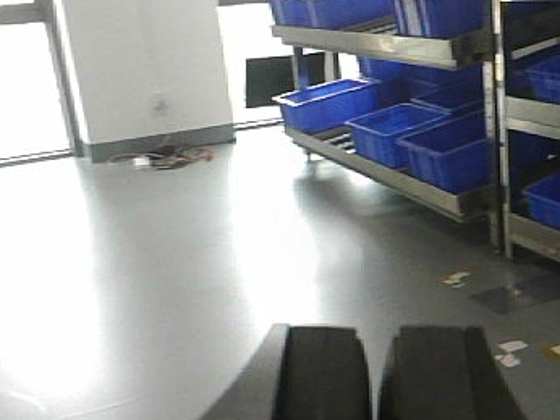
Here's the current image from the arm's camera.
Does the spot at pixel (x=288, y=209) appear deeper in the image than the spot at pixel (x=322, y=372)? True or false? true
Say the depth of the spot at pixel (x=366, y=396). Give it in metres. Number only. 0.10
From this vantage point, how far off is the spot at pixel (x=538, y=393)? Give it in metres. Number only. 1.85
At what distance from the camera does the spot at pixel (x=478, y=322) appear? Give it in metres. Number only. 2.25
